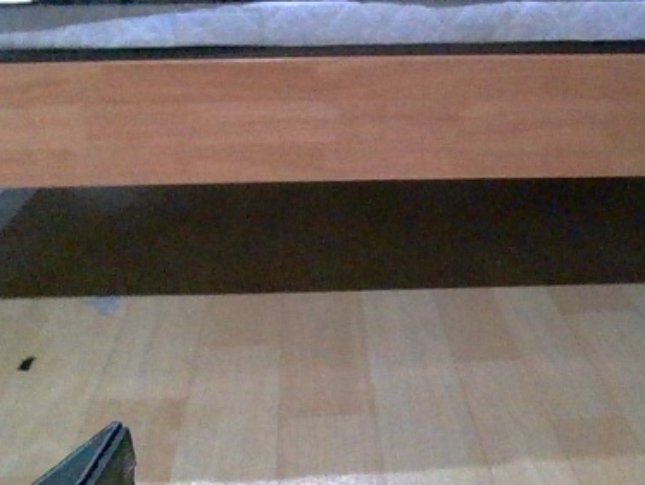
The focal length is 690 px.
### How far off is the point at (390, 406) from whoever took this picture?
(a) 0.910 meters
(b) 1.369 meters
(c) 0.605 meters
(a)

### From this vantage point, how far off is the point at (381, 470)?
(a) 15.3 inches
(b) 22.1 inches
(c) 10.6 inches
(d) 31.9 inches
(d)

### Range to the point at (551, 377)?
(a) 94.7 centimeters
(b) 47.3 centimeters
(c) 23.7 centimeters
(a)

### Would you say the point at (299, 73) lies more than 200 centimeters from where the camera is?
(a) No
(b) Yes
(a)

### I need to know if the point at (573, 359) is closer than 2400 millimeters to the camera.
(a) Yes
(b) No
(a)

